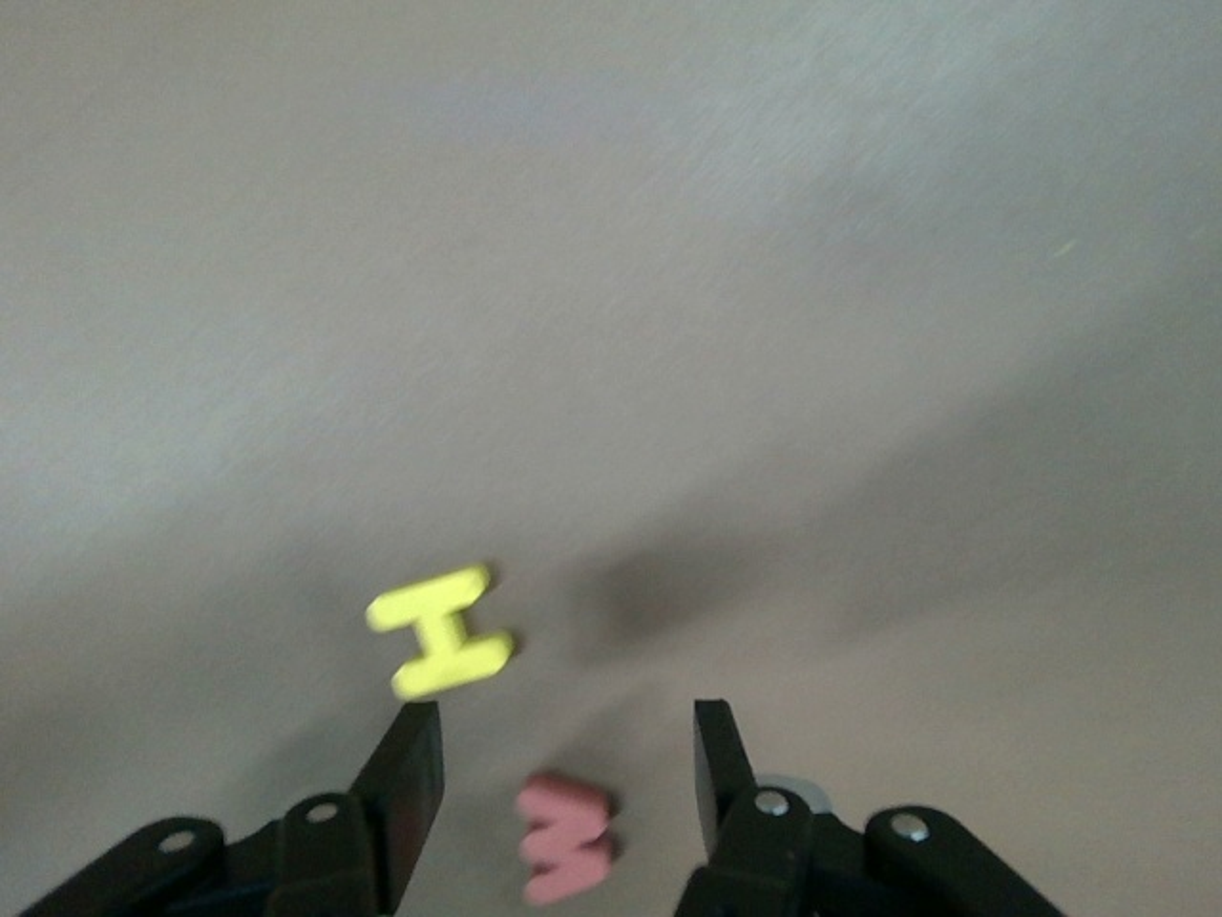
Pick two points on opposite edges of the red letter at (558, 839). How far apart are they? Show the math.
Physical size ≈ 2.7 cm
Endpoints: (522, 839), (615, 839)
Size in the image = 615 − 522 = 93 px
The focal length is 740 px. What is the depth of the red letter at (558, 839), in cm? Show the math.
Depth = focal length × physical size ÷ size in the image = 740 × 2.7 ÷ 93 = 21.5 cm
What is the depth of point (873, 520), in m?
0.196
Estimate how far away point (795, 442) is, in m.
0.194
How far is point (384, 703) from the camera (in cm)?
21.1
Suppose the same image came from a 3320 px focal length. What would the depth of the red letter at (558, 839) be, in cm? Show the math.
Depth = focal length × physical size ÷ size in the image = 3320 × 2.7 ÷ 93 = 96.4 cm
